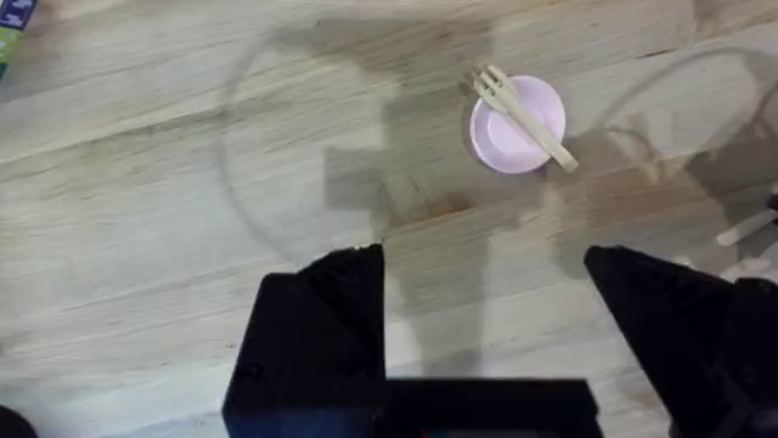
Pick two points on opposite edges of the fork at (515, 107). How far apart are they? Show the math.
True span ≈ 11.5 cm
Opposite edges: (477, 69), (575, 167)
Span in pixels = sqrt((575 - 477)^2 + (167 - 69)^2) = 139 px
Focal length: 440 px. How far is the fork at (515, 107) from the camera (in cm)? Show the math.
Distance = focal length * true span / span in pixels = 440 * 11.5 / 139 = 36.4 cm
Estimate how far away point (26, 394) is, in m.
0.432
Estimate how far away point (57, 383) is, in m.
0.429
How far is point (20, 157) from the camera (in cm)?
37.4
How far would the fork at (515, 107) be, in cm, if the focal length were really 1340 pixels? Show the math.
Distance = focal length * true span / span in pixels = 1340 * 11.5 / 139 = 110.9 cm
